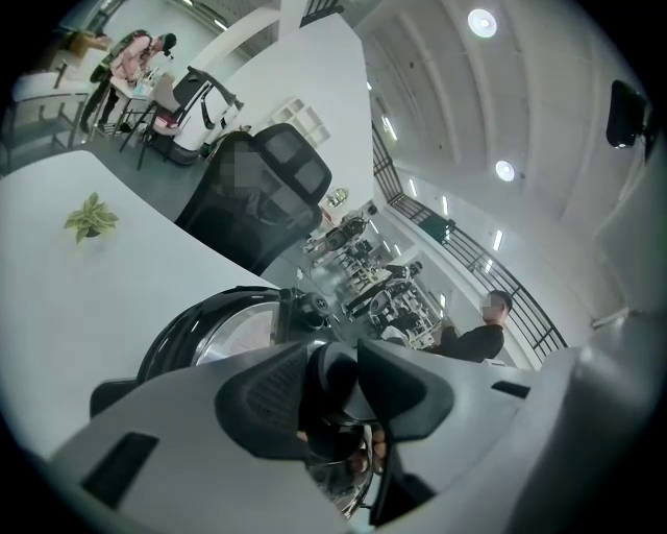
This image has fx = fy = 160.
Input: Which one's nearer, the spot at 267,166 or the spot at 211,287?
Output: The spot at 211,287
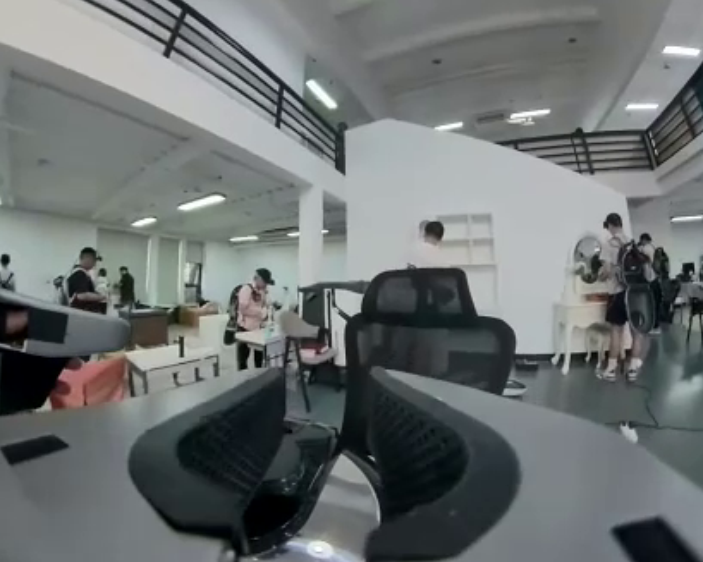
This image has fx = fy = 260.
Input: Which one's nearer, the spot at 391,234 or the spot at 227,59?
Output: The spot at 227,59
